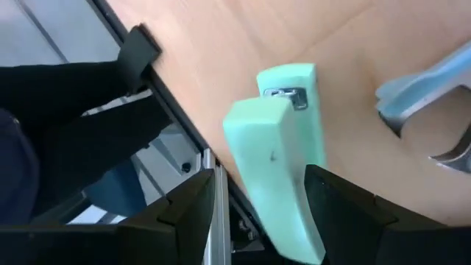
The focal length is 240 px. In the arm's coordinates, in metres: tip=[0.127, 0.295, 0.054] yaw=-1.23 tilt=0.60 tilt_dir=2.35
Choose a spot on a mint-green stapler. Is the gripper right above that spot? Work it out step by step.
Mint-green stapler: at (283, 162)
Going straight down, the gripper lands at: (260, 173)
Error right in the picture: about 0.009 m
Error up in the picture: about 0.008 m
Picture right, in the arm's axes = (cos(yaw), sin(yaw)) = (cos(-1.23), sin(-1.23)) = (0.334, -0.942)
Picture up, in the arm's axes = (-sin(yaw), cos(yaw)) = (0.942, 0.334)
Move = error right * picture right + error up * picture up = 0.009 * (0.334, -0.942) + 0.008 * (0.942, 0.334) = (0.011, -0.006) m
New position = tip + move = (0.127, 0.295) + (0.011, -0.006) = (0.138, 0.289) m
Distance to move = sqrt(0.011^2 + (-0.006)^2) = 0.013 m
Lined up (within 0.02 m)? 0.013 < 0.02, so yes
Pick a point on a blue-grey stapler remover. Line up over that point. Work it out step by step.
Blue-grey stapler remover: at (427, 96)
Going straight down, the gripper lands at: (260, 173)
Error right in the picture: about 0.052 m
Error up in the picture: about 0.037 m
Picture right, in the arm's axes = (cos(yaw), sin(yaw)) = (cos(-1.23), sin(-1.23)) = (0.334, -0.942)
Picture up, in the arm's axes = (-sin(yaw), cos(yaw)) = (0.942, 0.334)
Move = error right * picture right + error up * picture up = 0.052 * (0.334, -0.942) + 0.037 * (0.942, 0.334) = (0.052, -0.037) m
New position = tip + move = (0.127, 0.295) + (0.052, -0.037) = (0.179, 0.258) m
Distance to move = sqrt(0.052^2 + (-0.037)^2) = 0.064 m
Lined up before moving (within 0.02 m)? 0.064 >= 0.02, so no
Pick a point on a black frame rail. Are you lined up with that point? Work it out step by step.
Black frame rail: at (115, 26)
Going straight down, the gripper lands at: (260, 173)
Error right in the picture: about -0.156 m
Error up in the picture: about 0.041 m
Picture right, in the arm's axes = (cos(yaw), sin(yaw)) = (cos(-1.23), sin(-1.23)) = (0.334, -0.942)
Picture up, in the arm's axes = (-sin(yaw), cos(yaw)) = (0.942, 0.334)
Move = error right * picture right + error up * picture up = -0.156 * (0.334, -0.942) + 0.041 * (0.942, 0.334) = (-0.013, 0.161) m
New position = tip + move = (0.127, 0.295) + (-0.013, 0.161) = (0.114, 0.456) m
Distance to move = sqrt((-0.013)^2 + 0.161^2) = 0.162 m
Lined up (within 0.02 m)? 0.162 >= 0.02, so no
